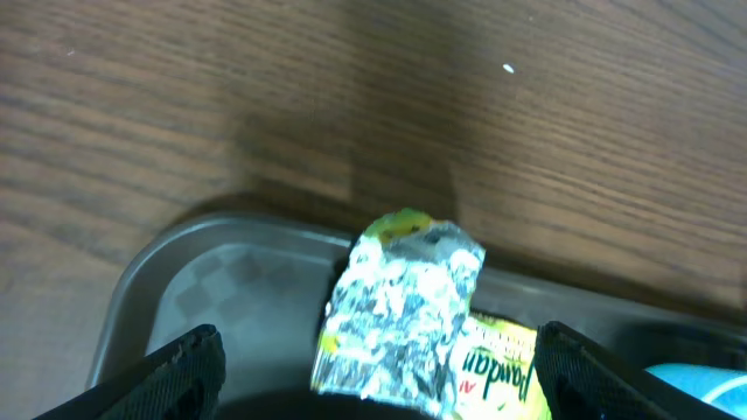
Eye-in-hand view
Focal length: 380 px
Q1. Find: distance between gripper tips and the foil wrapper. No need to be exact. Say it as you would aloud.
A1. Two inches.

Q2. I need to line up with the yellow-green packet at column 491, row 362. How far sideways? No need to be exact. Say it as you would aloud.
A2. Two inches right.

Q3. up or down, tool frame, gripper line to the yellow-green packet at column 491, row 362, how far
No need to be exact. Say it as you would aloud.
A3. Three inches down.

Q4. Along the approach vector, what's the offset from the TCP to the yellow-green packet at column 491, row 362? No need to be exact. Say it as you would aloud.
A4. Two inches.

